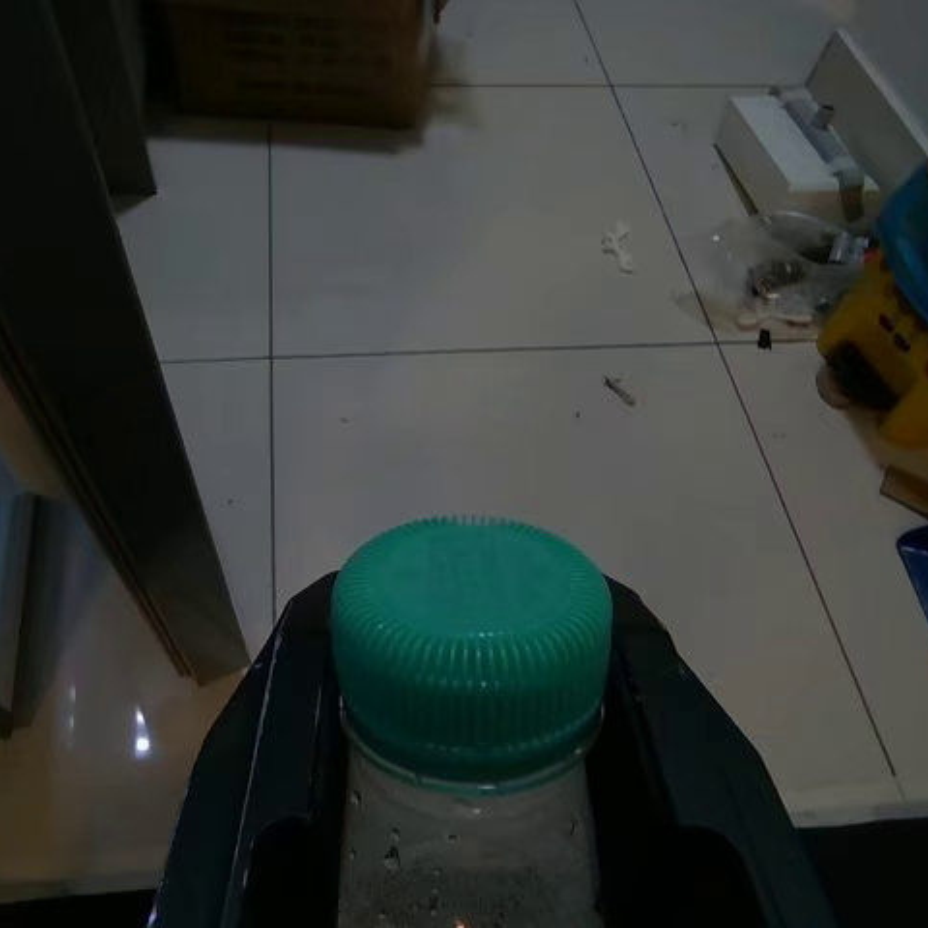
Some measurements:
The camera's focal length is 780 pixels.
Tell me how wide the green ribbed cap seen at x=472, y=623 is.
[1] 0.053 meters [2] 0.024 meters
[2] 0.024 meters
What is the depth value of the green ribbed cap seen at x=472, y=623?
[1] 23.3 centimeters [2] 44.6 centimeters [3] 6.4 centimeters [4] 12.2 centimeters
[3] 6.4 centimeters
